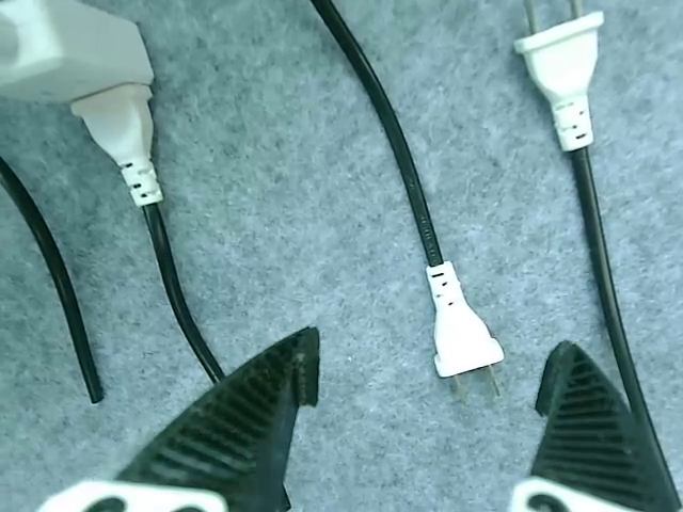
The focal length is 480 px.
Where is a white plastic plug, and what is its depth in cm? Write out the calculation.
Pixel: (465, 346)
Edges: (442, 263), (472, 369)
Size in pixels = sqrt((472 - 442)^2 + (369 - 263)^2) = 110 px
True size ≈ 3.9 cm
Distance = focal length * true size / size in pixels = 480 * 3.9 / 110 = 17.0 cm
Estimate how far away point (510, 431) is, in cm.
19.1
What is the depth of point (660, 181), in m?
0.166
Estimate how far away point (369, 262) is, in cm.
18.1
